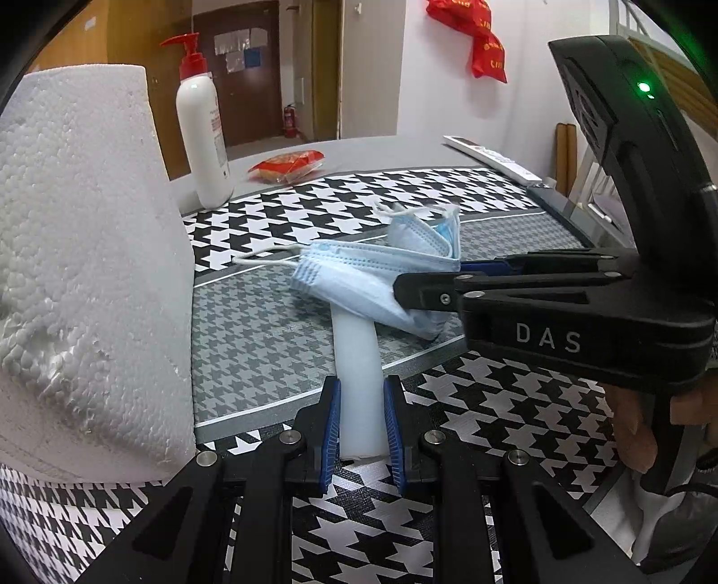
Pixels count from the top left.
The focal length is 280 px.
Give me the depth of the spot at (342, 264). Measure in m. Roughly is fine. 0.14 m
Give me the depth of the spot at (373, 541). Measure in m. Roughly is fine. 0.09 m
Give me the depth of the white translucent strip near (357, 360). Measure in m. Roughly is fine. 0.13 m
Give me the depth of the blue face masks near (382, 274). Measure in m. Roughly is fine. 0.14 m
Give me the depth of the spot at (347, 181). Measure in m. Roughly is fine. 0.28 m
